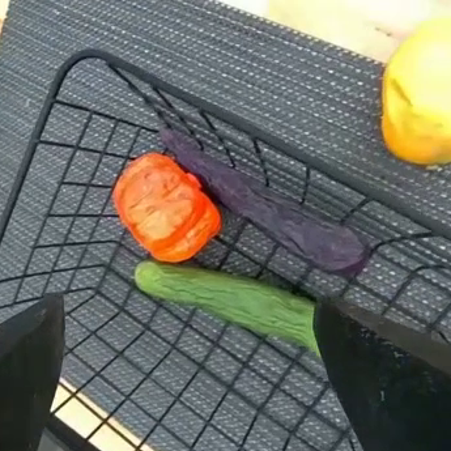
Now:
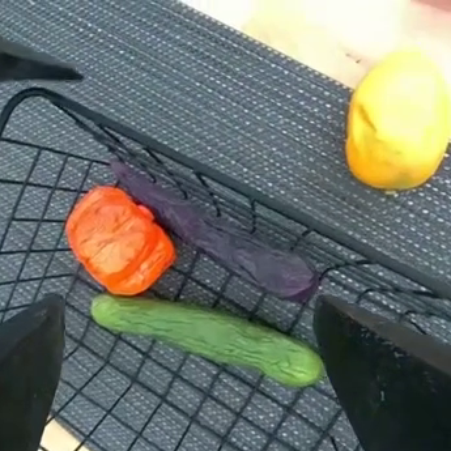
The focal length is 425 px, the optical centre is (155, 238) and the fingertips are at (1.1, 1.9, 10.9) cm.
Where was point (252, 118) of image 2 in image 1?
[282, 103]
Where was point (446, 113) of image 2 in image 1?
out of view
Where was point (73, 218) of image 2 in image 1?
[122, 184]
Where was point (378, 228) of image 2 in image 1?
[422, 204]
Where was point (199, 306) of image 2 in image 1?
[242, 276]
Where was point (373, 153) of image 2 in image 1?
[411, 128]
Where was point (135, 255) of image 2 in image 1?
[182, 222]
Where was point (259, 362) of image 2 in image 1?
[301, 334]
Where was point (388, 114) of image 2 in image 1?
[423, 87]
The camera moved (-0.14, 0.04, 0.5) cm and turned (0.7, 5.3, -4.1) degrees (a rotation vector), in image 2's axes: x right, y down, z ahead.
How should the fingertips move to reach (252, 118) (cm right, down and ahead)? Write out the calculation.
In image 1: (282, 103)
Lens distortion: small
Without the rotation = (282, 103) rotated by (-0.7, -5.3, 4.1) degrees = (249, 120)
Disparity in x = 249 - 252 = -3 px, too small to triangulate
Depth by eye ≈ 30.6 cm
Right of the camera = (x - centre x) · depth / focal length = (252 - 155) · 30.6 / 425 = 7.0 cm
Down from the camera = (y - centre y) · depth / focal length = (118 - 238) · 30.6 / 425 = -8.6 cm
Offset = (right, down, depth) - fingertips = (7.0, -8.6, 30.6) - (1.1, 1.9, 10.9) = (5.9, -10.5, 19.7) cm
Is that point where the fingertips would close? no
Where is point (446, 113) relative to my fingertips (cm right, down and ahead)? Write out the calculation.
In image 1: out of view, so can't triangulate
Depth by eye ≈ 23.3 cm
Right of the camera ≈ 16.2 cm
Down from the camera ≈ -6.9 cm
Offset = (right, down, depth) - fingertips = (16.2, -6.9, 23.3) - (1.1, 1.9, 10.9) = (15.1, -8.8, 12.4) cm
Is that point where the fingertips would close? no
